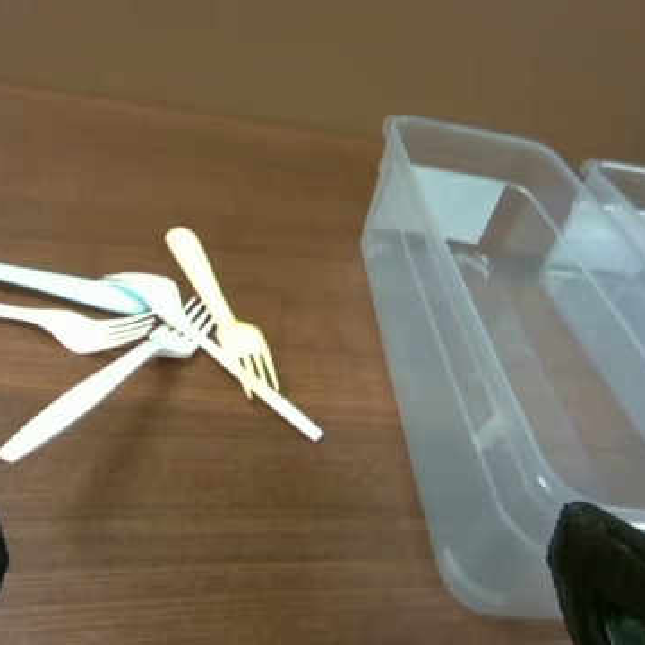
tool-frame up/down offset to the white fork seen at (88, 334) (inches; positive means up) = -3
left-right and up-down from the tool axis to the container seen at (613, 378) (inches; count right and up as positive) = [9, -5]
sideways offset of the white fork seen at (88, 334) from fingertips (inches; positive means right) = -4
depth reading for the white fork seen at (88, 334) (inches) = 13
